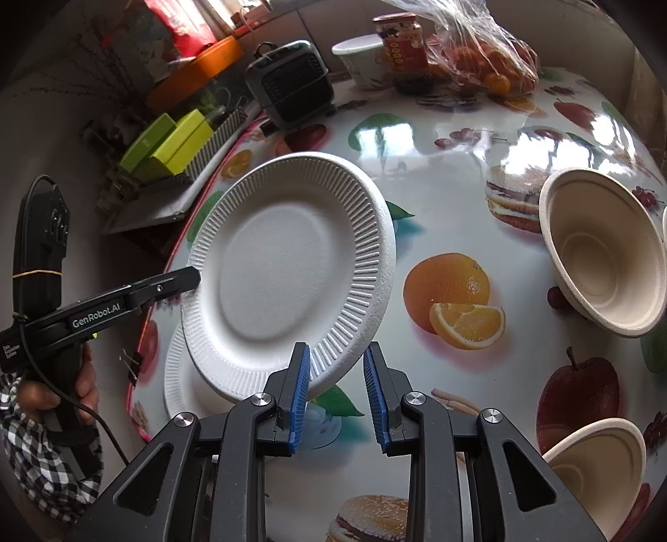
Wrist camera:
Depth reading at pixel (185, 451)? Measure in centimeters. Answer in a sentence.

Pixel (185, 451) sits 5.0 cm from the camera.

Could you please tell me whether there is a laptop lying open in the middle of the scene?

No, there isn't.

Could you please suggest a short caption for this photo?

Gripper handling a disposable plate

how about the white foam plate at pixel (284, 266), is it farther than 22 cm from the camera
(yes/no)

No

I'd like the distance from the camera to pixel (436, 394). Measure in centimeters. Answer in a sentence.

The photo places pixel (436, 394) at a depth of 14.8 cm.

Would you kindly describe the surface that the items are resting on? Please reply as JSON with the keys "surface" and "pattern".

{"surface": "table with a glossy covering", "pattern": "fruit and burgers on a pale background"}

